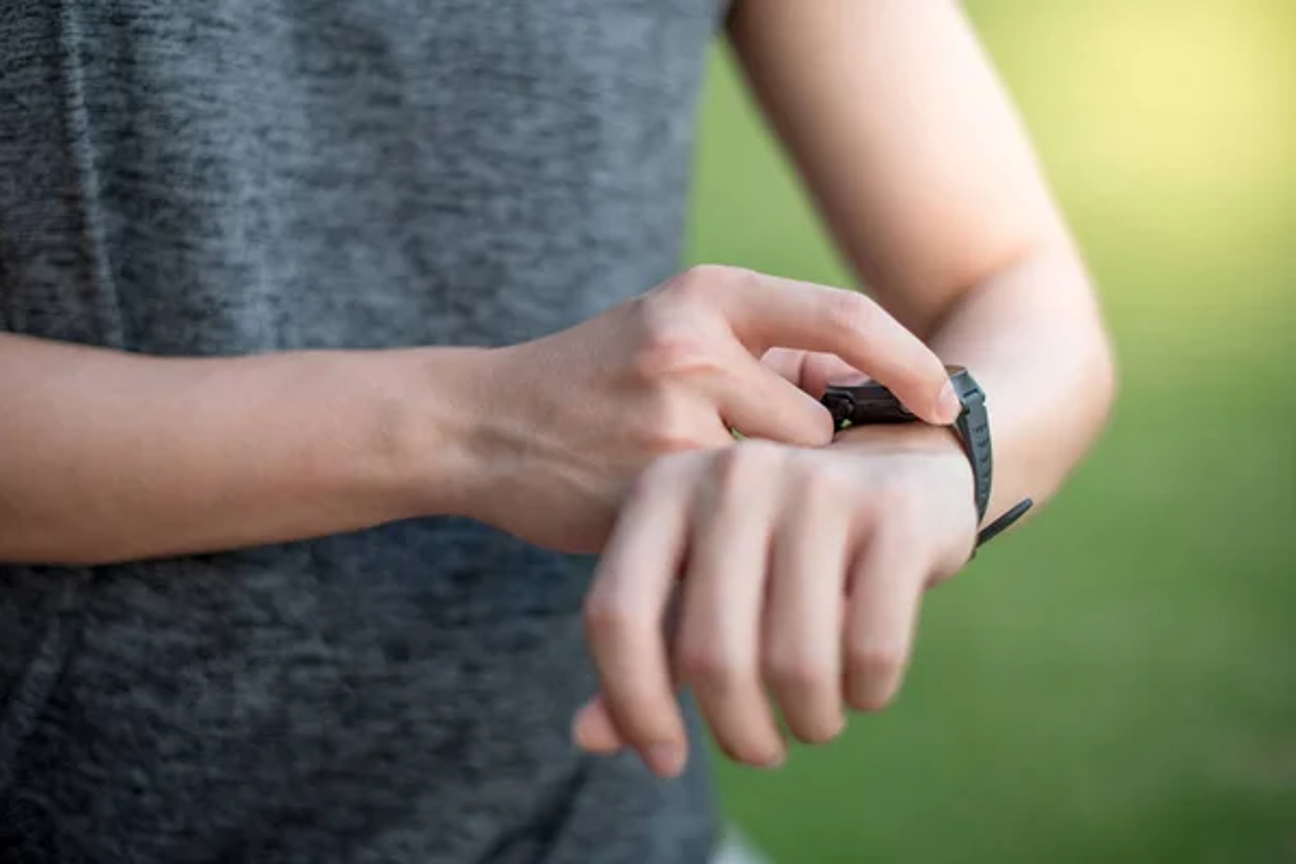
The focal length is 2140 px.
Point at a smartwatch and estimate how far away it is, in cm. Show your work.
Pixel: (964, 426)
Opposite edges: (830, 385), (1033, 502)
Apparent size = √((1033 − 830)² + (502 − 385)²) = 234 px
Actual size ≈ 7.8 cm
Distance from the camera = focal length × actual size ÷ apparent size = 2140 × 7.8 ÷ 234 = 71.3 cm
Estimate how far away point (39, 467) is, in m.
0.709
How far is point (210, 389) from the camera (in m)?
0.711
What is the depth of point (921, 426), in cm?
71.1
